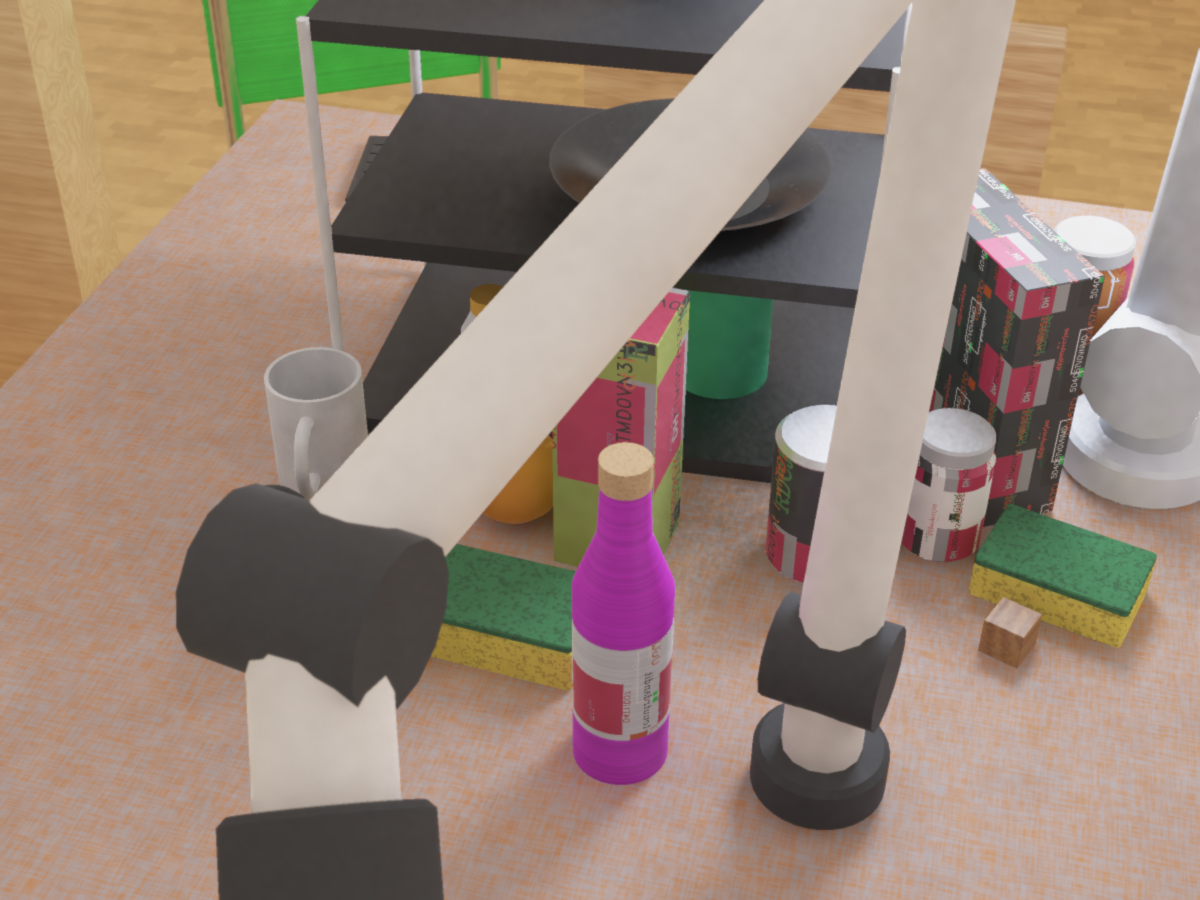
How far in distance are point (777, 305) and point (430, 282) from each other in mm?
304

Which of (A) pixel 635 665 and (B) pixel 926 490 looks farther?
(B) pixel 926 490

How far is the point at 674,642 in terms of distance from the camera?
112.4 cm

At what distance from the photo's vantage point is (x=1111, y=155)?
351.8 centimetres

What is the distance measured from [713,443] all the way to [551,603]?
241 mm

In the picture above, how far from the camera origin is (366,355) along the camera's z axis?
1.40 m

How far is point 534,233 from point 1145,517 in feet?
1.63

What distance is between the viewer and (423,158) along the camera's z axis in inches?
50.98

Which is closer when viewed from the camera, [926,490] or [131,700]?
[131,700]

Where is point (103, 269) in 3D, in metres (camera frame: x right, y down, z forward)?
(-0.749, -0.272, 2.508)

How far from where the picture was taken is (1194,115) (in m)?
1.09

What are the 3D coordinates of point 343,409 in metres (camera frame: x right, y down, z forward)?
(-0.185, -0.029, 1.201)

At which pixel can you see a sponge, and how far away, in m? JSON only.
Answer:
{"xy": [1063, 574], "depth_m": 1.129}

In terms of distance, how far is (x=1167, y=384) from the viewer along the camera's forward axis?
3.861 ft

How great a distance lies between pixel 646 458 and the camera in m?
0.91

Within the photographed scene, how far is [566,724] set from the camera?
3.492ft

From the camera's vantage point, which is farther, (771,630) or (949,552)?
(949,552)

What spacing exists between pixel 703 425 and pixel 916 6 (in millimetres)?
529
